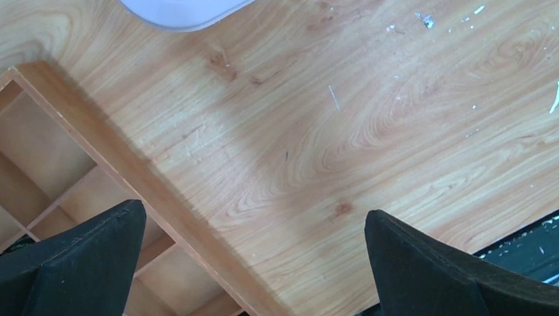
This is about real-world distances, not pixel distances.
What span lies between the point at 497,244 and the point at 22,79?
43.8 centimetres

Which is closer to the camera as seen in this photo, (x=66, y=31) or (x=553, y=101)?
(x=66, y=31)

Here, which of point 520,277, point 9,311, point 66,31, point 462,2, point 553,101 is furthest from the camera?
point 553,101

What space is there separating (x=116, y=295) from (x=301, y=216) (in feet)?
0.824

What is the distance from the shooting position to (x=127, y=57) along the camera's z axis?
298 millimetres

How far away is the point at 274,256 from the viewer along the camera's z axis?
0.369 m

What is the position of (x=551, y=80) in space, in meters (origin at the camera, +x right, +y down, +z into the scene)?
(0.231, -0.066, 0.341)

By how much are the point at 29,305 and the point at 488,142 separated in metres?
0.369

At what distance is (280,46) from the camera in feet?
1.013

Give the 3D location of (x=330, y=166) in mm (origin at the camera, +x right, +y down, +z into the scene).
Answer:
(44, 7, 346)

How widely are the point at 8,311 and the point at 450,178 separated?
0.360m

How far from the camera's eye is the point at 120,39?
0.293m

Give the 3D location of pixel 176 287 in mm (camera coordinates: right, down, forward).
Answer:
(-101, 127, 366)

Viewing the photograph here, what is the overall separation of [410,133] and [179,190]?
0.687ft

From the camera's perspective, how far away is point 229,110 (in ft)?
1.051

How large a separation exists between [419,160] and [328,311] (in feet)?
0.583

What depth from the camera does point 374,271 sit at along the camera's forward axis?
139mm

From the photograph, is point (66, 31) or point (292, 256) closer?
point (66, 31)

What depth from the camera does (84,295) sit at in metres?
0.096

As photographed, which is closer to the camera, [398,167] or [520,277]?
[520,277]

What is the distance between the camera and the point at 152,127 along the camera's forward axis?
0.318 metres

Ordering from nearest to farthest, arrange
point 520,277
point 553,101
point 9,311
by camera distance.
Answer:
point 9,311, point 520,277, point 553,101

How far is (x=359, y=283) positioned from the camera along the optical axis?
389 millimetres
